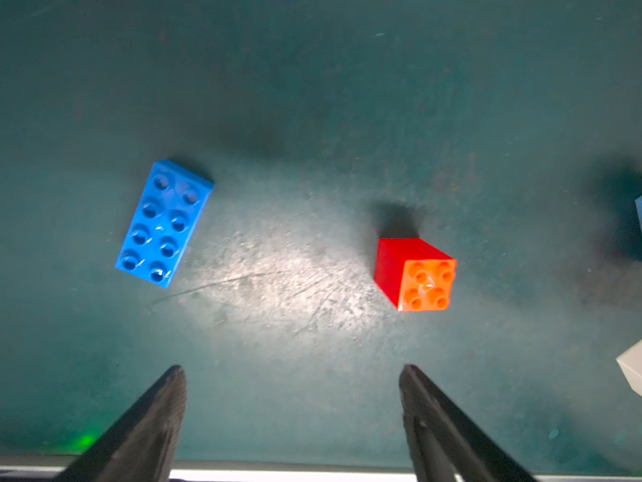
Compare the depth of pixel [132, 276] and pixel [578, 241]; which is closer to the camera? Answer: pixel [132, 276]
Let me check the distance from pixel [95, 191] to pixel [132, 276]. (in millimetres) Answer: 54
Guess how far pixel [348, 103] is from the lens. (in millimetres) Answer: 162
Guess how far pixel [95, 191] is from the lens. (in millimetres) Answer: 146
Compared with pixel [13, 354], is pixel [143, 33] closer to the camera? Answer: yes
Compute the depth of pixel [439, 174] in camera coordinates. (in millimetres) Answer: 187
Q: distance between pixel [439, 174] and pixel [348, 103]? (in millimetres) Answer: 75
